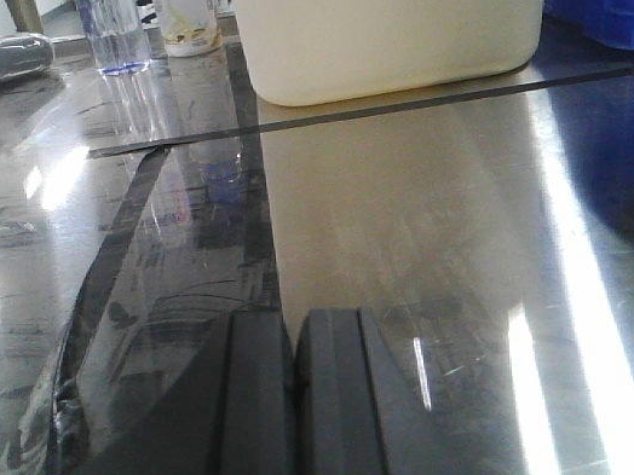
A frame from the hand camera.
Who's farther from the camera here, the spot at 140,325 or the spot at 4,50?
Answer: The farther one is the spot at 4,50.
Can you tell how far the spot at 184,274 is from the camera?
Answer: Around 275 mm.
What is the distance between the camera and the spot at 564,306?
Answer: That's 226 mm.
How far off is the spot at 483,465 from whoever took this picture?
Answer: I'd estimate 174 mm.
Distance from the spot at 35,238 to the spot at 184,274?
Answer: 107 mm or so.
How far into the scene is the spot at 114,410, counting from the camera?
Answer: 208 mm, roughly.
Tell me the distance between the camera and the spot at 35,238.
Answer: Approximately 324 mm.
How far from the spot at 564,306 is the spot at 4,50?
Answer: About 620 mm, straight-line.
